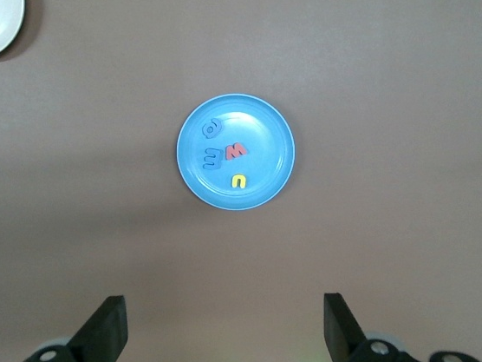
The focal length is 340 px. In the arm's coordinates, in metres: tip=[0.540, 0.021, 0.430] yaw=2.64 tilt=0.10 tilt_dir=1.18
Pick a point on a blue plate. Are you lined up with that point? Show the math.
Blue plate: pixel (235, 144)
Where the gripper would land: (236, 157)
Gap right in the picture ≈ -0.002 m
Gap up in the picture ≈ 0.022 m
Picture right, in the arm's axes = (cos(yaw), sin(yaw)) = (cos(2.64), sin(2.64)) = (-0.877, 0.481)
Picture up, in the arm's axes = (-sin(yaw), cos(yaw)) = (-0.481, -0.877)
Move = gap right × picture right + gap up × picture up = -0.002 × (-0.877, 0.481) + 0.022 × (-0.481, -0.877) = (-0.009, -0.020) m
Goal = tip + move = (0.540, 0.021) + (-0.009, -0.020) = (0.531, 0.001) m
Distance to move = √((-0.009)² + (-0.020)²) = 0.022 m
Lined up (within 0.02 m)? 0.022 ≥ 0.02, so no
